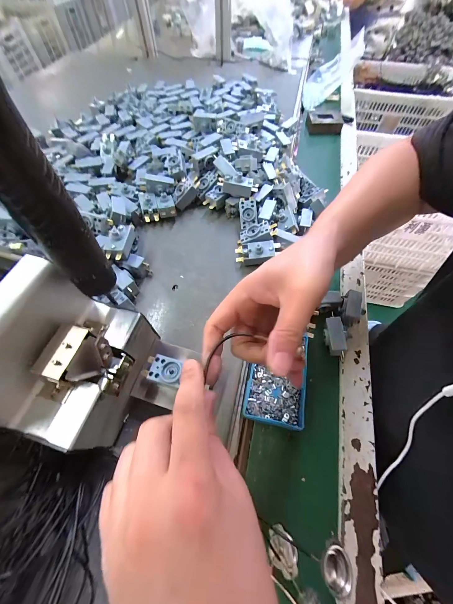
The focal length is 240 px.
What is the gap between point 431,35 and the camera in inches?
61.10

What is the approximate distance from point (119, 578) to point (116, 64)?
41.92 inches

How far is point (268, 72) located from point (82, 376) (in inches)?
35.96

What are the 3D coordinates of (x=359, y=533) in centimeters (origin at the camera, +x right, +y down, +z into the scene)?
(13.3, 23.0, 23.6)

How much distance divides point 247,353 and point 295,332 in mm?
49

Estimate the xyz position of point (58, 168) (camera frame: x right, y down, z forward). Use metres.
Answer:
(-0.310, -0.247, 0.439)

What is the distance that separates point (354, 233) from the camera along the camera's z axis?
21.8 centimetres

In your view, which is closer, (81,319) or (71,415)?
(71,415)

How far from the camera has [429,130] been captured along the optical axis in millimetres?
246

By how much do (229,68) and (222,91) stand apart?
0.252m

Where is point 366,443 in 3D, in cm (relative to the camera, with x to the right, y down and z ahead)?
(16.2, 16.4, 27.4)

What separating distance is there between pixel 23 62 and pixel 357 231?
7.753ft

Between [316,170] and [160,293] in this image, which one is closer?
[160,293]

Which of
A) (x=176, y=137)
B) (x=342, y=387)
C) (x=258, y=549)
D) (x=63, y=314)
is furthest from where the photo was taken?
(x=176, y=137)

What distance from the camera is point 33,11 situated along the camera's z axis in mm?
1614

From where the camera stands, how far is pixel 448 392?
180mm

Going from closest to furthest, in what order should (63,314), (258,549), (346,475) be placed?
(258,549), (63,314), (346,475)

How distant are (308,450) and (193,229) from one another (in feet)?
1.178

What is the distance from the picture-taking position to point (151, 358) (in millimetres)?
266

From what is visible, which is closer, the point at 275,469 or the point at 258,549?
the point at 258,549

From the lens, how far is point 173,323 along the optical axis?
322 millimetres

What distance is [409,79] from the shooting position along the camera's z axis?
115.1 centimetres

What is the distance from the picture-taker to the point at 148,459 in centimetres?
12.7
